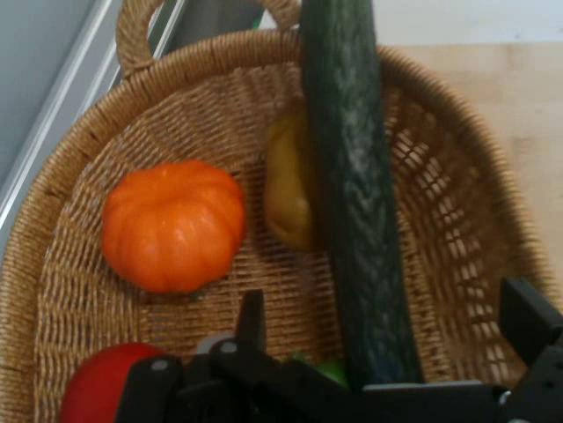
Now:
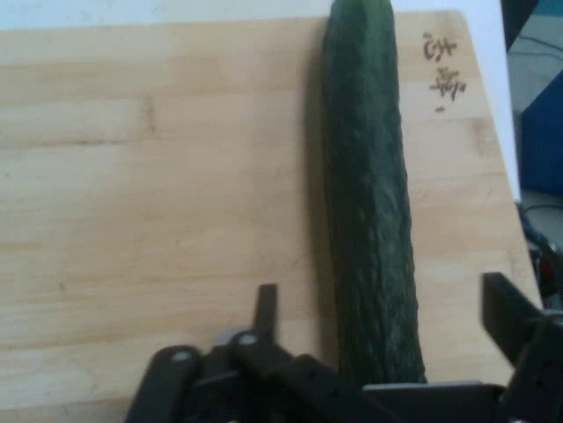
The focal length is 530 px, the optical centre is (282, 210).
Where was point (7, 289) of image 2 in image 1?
out of view
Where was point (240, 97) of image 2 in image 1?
out of view
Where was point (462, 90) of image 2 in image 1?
out of view
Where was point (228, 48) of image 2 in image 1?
out of view
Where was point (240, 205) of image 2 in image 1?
out of view
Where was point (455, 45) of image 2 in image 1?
out of view
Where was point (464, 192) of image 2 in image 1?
out of view
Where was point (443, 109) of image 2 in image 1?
out of view
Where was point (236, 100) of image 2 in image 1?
out of view
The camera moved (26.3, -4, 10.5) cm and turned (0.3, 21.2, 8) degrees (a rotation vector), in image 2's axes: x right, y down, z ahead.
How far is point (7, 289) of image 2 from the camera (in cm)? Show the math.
Same point in image 1: out of view, so can't triangulate
Depth ≈ 24.1 cm
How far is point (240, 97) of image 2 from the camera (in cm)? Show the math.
Same point in image 1: out of view, so can't triangulate
Depth ≈ 27.8 cm
